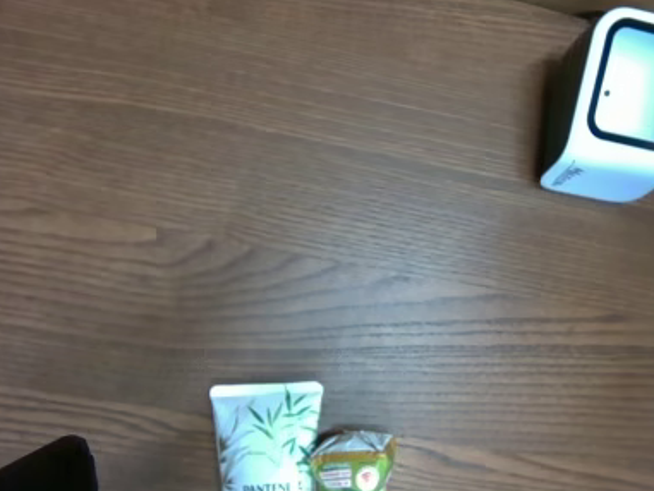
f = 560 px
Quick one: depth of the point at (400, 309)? I'd estimate 0.418 m.
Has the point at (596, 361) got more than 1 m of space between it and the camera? No
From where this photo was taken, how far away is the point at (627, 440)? Approximately 0.416 m.
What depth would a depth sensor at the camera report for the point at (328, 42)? 0.454 m from the camera.
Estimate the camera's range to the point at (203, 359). Roughly 0.398 m from the viewpoint.
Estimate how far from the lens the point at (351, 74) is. 0.451 m, roughly.
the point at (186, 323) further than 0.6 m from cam No
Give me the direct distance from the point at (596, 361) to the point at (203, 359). That's roughly 0.304 m.
